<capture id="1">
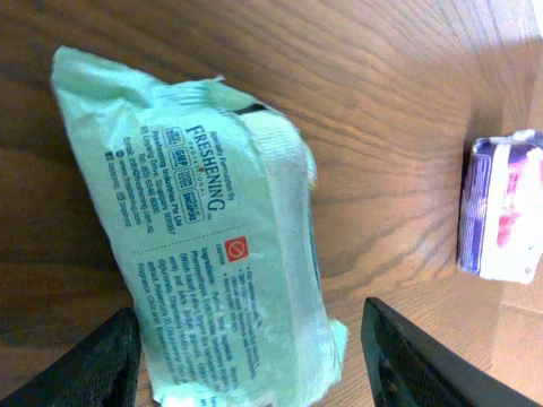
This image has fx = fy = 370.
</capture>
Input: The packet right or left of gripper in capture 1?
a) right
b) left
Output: a) right
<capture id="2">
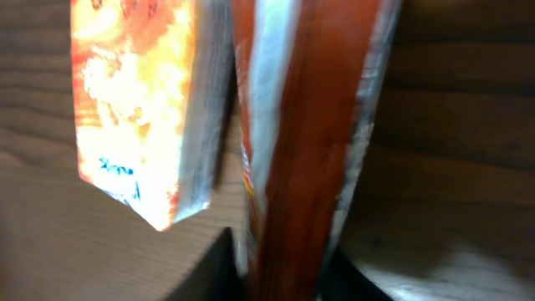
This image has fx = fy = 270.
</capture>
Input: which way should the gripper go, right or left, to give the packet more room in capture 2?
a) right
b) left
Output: a) right
